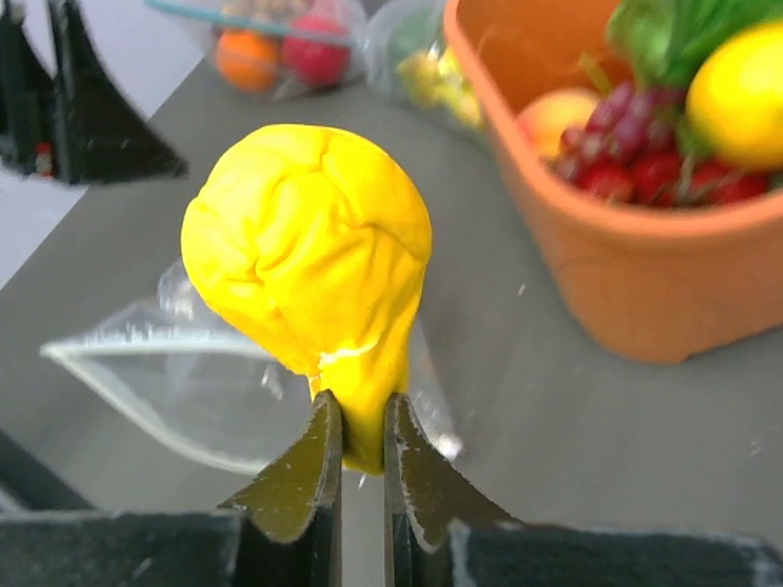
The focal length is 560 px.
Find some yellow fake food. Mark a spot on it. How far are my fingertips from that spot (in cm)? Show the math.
Where the fingertips would meet: at (368, 405), depth: about 14.9 cm
Yellow fake food: at (309, 253), depth: about 11.7 cm
Forward = object depth - fingertip depth = 11.7 - 14.9 = -3.2 cm
Right of the fingertips: about -1.2 cm
Down from the fingertips: about -3.6 cm
Distance = sqrt(forward^2 + right^2 + down^2) = sqrt((-3.2)^2 + (-1.2)^2 + (-3.6)^2) = 5.0 cm
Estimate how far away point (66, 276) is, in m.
0.634
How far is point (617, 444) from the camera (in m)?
0.348
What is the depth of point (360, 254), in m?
0.121
